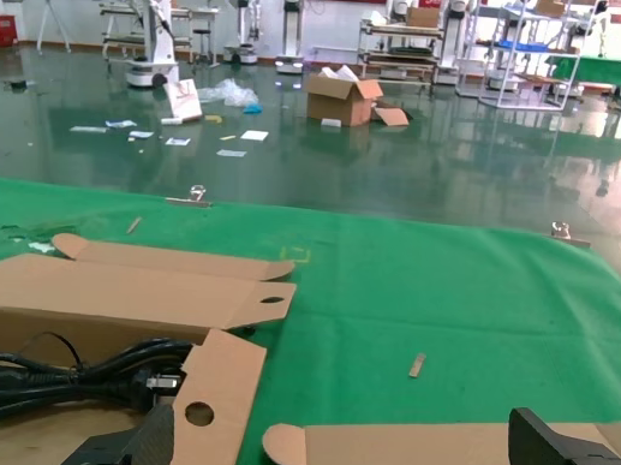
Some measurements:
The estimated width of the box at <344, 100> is 0.4 m.
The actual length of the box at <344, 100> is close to 0.6 m.
